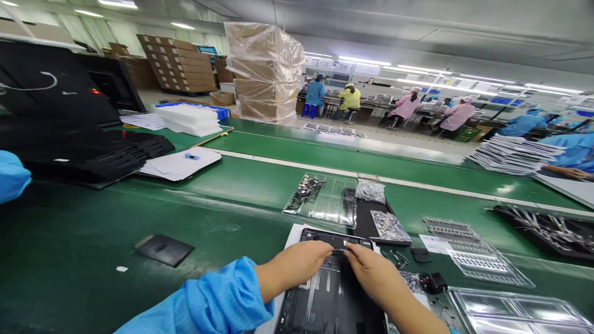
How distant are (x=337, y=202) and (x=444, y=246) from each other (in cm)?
34.0

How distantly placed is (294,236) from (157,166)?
2.036 ft

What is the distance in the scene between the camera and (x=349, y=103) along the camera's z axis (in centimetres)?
350.1

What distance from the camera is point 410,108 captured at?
3.44 m

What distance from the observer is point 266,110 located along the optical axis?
1261 mm

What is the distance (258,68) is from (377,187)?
3.953ft

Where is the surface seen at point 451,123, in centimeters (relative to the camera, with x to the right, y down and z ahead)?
(388.5, -146.0, 352.3)

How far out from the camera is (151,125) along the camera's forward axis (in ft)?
3.11

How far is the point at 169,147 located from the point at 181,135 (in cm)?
21.9

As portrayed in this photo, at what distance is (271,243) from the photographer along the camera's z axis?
1.324 feet

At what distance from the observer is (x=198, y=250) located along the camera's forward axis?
0.38m

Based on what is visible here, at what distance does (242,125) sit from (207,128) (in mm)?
545

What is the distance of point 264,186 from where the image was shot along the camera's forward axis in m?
0.60

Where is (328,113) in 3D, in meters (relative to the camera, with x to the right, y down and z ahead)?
(0.979, -2.183, 4.635)

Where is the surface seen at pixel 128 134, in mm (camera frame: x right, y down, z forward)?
(-967, -253, 960)

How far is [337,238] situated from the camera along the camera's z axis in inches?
14.22

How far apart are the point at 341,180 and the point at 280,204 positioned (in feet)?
0.94

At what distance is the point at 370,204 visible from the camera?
536 mm
